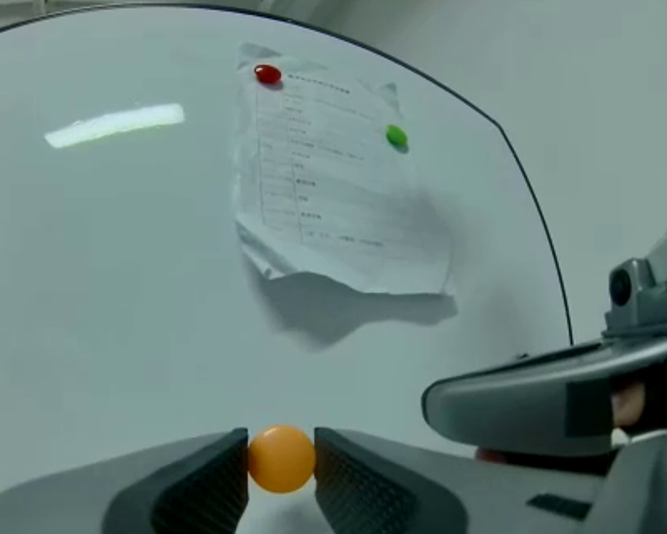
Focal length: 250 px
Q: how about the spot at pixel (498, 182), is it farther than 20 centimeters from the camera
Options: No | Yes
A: Yes
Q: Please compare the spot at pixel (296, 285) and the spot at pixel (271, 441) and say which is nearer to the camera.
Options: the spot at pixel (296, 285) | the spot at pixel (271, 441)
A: the spot at pixel (271, 441)
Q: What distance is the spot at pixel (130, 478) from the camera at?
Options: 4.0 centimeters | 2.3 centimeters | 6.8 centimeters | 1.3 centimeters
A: 4.0 centimeters
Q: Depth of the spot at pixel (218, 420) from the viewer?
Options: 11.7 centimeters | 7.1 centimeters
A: 11.7 centimeters
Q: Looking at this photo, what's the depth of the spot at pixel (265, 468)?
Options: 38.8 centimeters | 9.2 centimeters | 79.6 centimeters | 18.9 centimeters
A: 9.2 centimeters
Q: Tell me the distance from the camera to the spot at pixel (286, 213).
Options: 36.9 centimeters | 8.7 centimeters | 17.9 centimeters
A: 17.9 centimeters
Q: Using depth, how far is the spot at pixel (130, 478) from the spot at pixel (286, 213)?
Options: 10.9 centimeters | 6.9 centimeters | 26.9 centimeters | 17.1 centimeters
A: 17.1 centimeters
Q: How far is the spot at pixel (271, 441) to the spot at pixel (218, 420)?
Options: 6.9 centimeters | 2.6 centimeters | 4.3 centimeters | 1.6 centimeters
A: 4.3 centimeters
